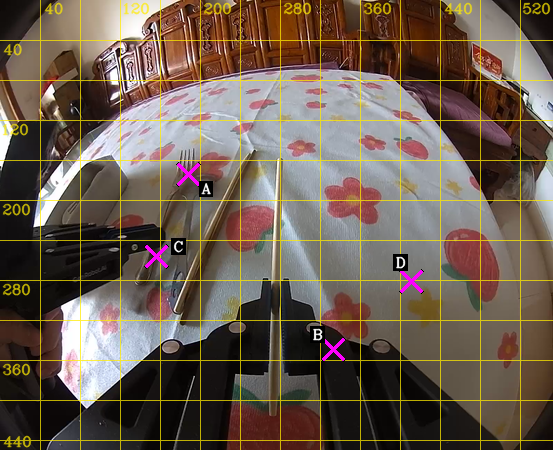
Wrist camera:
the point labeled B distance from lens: 6.3 centimetres.
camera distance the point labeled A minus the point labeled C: 6.1 centimetres.
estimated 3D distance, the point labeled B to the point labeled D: 11.3 centimetres.
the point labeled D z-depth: 13.8 centimetres.
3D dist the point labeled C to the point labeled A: 11.5 centimetres.
